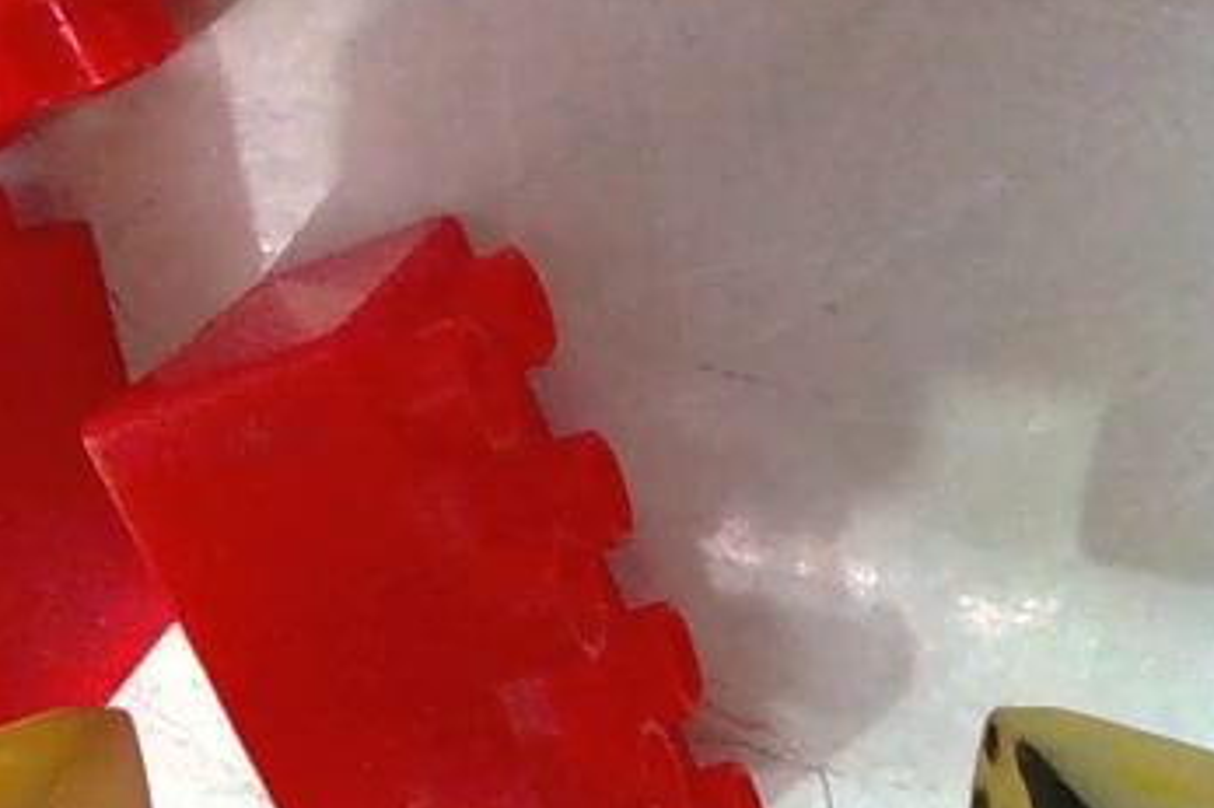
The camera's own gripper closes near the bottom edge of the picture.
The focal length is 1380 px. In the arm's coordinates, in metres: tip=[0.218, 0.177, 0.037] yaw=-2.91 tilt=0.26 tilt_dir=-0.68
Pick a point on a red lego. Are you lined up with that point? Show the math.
Red lego: at (355, 501)
Spot straight below the gripper: (558, 781)
Error right in the picture: about -0.012 m
Error up in the picture: about 0.021 m
Picture right, in the arm's axes = (cos(yaw), sin(yaw)) = (cos(-2.91), sin(-2.91)) = (-0.973, -0.230)
Picture up, in the arm's axes = (-sin(yaw), cos(yaw)) = (0.230, -0.973)
Move = error right * picture right + error up * picture up = -0.012 * (-0.973, -0.230) + 0.021 * (0.230, -0.973) = (0.017, -0.018) m
New position = tip + move = (0.218, 0.177) + (0.017, -0.018) = (0.235, 0.159) m
Length of the move = sqrt(0.017^2 + (-0.018)^2) = 0.025 m
Lined up (within 0.02 m)? 0.025 >= 0.02, so no
